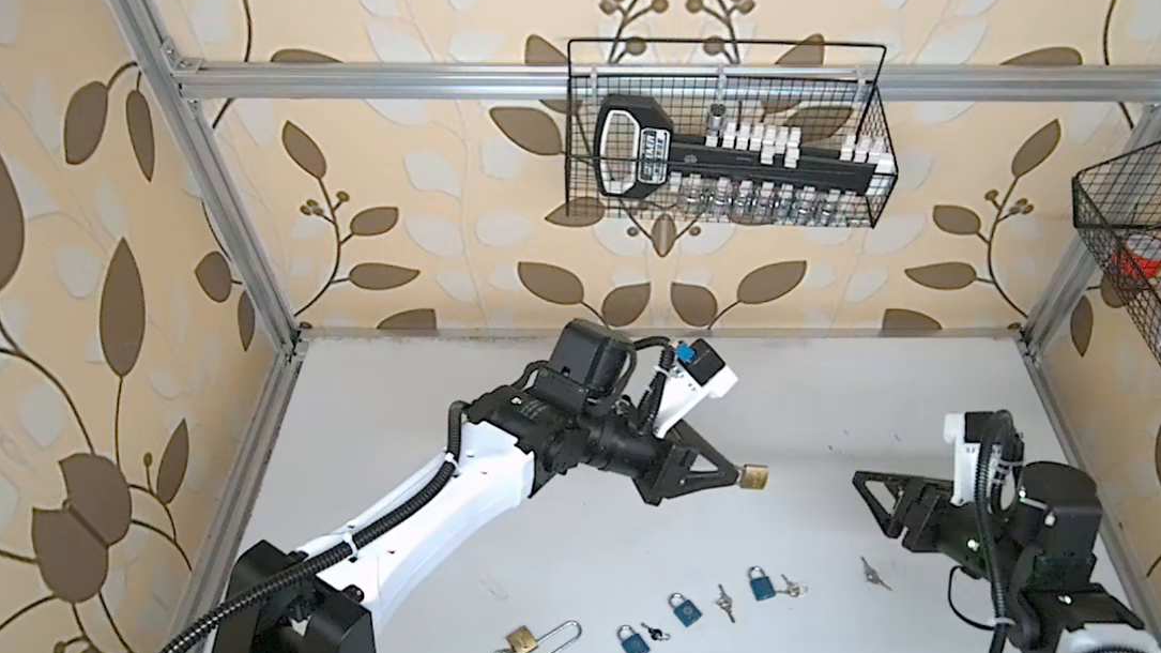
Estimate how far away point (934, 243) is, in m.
1.13
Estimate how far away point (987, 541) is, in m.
0.64
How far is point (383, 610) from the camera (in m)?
0.49
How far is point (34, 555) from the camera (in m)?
0.75
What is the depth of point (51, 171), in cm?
77.9
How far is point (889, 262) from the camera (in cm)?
116.5
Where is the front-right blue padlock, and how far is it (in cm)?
(760, 588), 95.1 cm
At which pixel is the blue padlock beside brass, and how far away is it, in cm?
(636, 648), 90.4 cm
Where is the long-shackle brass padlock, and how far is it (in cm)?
(521, 642), 90.6 cm
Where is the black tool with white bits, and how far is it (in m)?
(638, 154), 0.863 m
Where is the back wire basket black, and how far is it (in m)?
(753, 133), 0.831 m
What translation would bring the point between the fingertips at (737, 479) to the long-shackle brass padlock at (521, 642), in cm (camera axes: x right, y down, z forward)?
-22.6, 20.0, 14.0
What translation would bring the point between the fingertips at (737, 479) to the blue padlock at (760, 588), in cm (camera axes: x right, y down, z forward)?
5.7, 14.7, 18.6
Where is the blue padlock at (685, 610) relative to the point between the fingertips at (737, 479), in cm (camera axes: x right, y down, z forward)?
-3.6, 16.9, 16.6
